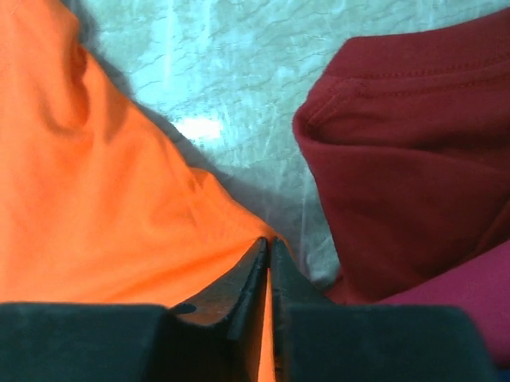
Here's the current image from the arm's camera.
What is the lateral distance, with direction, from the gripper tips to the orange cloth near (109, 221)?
Measured left/right from the fingertips, the orange cloth sits 7.8 centimetres to the left.

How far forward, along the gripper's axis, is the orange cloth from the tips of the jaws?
The axial distance from the jaws to the orange cloth is 1.5 centimetres.

